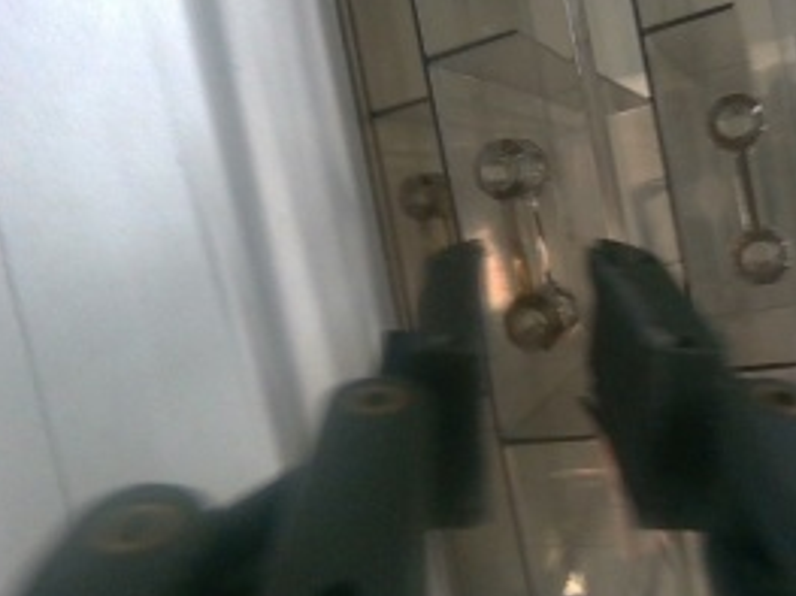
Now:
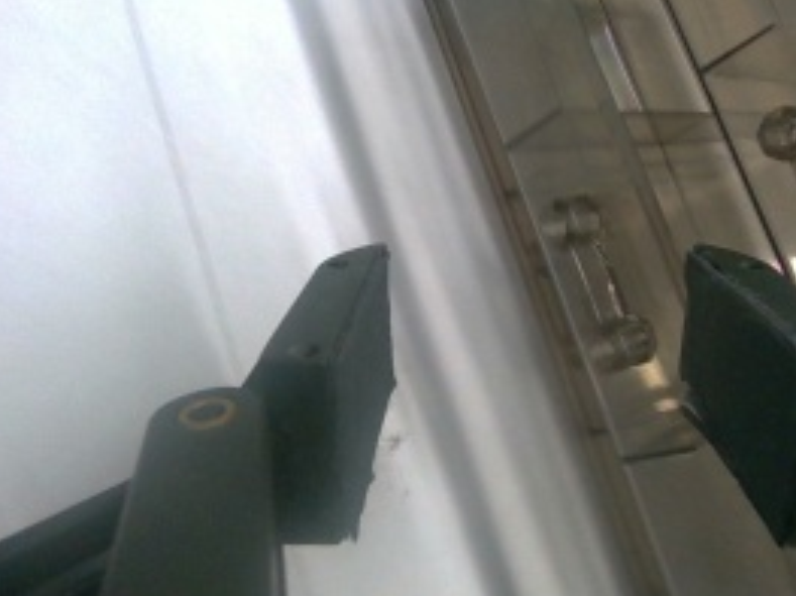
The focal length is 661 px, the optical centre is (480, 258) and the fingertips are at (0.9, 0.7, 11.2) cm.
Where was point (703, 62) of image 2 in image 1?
[649, 22]
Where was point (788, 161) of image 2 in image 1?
[732, 152]
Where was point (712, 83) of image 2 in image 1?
[653, 47]
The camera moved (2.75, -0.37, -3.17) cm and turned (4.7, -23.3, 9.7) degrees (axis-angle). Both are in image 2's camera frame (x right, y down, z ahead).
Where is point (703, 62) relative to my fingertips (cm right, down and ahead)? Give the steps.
In image 1: (649, 22)
Lens distortion: small
Without the rotation = (649, 22) rotated by (-4.7, 23.3, -9.7) degrees = (926, -13)
Shift in x = 926 − 703 = 223 px
Pixels from centre = 926 − 480 = 446 px
Depth = (focal length × move right − pixels from centre × move ahead) ÷ shift = (661 × 2.75 − 446 × (-3.17)) ÷ 223 = (1817.75 − (-1413.82)) ÷ 223 = 3231.57 ÷ 223 = 14.5 cm
Right of the camera = (x − centre x) × depth ÷ focal length = (703 − 480) × 14.5 ÷ 661 = 4.9 cm
Down from the camera = (y − centre y) × depth ÷ focal length = (62 − 258) × 14.5 ÷ 661 = -4.3 cm
Offset = (right, down, depth) − fingertips = (4.9, -4.3, 14.5) − (0.9, 0.7, 11.2) = (4.0, -5.0, 3.3) cm
Would the fingertips close on that exact spot? no
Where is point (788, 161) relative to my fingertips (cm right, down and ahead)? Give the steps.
In image 1: (732, 152)
Lens distortion: small
Without the rotation = (732, 152) rotated by (-4.7, 23.3, -9.7) degrees = (1086, 106)
Shift in x = 1086 − 788 = 298 px
Pixels from centre = 1086 − 480 = 606 px
Depth = (focal length × move right − pixels from centre × move ahead) ÷ shift = (661 × 2.75 − 606 × (-3.17)) ÷ 298 = (1817.75 − (-1921.02)) ÷ 298 = 3738.77 ÷ 298 = 12.5 cm
Right of the camera = (x − centre x) × depth ÷ focal length = (788 − 480) × 12.5 ÷ 661 = 5.8 cm
Down from the camera = (y − centre y) × depth ÷ focal length = (161 − 258) × 12.5 ÷ 661 = -1.8 cm
Offset = (right, down, depth) − fingertips = (5.8, -1.8, 12.5) − (0.9, 0.7, 11.2) = (4.9, -2.5, 1.3) cm
Would the fingertips close on that exact spot? no
